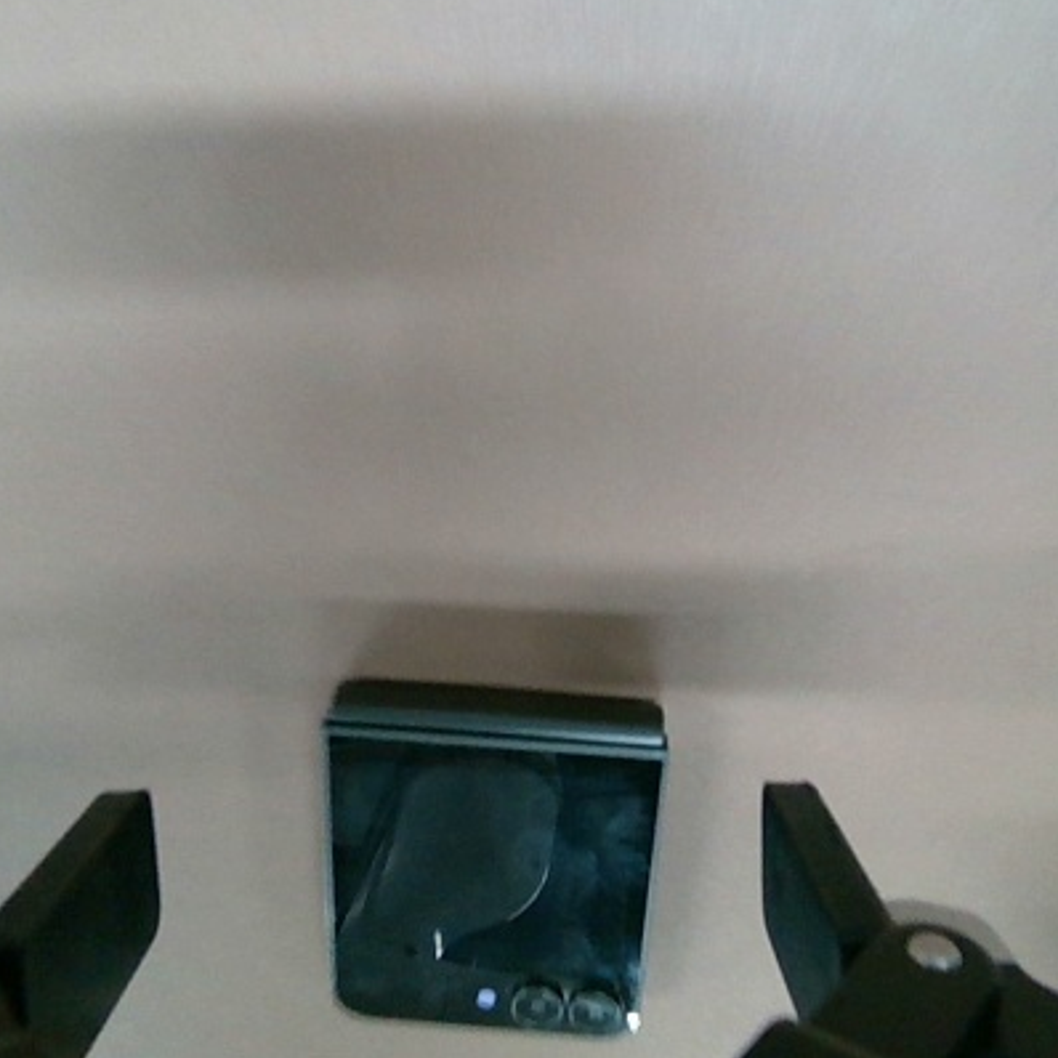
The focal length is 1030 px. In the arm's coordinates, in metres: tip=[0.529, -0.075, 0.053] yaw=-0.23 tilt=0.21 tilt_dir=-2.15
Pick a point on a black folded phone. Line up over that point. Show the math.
Black folded phone: pixel (498, 854)
Going straight down, the gripper lands at: (492, 629)
Offset right in the image: about 0.001 m
Offset up in the image: about -0.046 m
Image right, in the arm's axes = (cos(yaw), sin(yaw)) = (cos(-0.23), sin(-0.23)) = (0.974, -0.228)
Image up, in the arm's axes = (-sin(yaw), cos(yaw)) = (0.228, 0.974)
Move = offset right * image right + offset up * image up = 0.001 * (0.974, -0.228) + (-0.046) * (0.228, 0.974) = (-0.010, -0.045) m
Target = tip + move = (0.529, -0.075) + (-0.010, -0.045) = (0.519, -0.120) m
Length of the move = sqrt((-0.010)^2 + (-0.045)^2) = 0.046 m
Lined up before the move (within 0.02 m)? 0.046 >= 0.02, so no
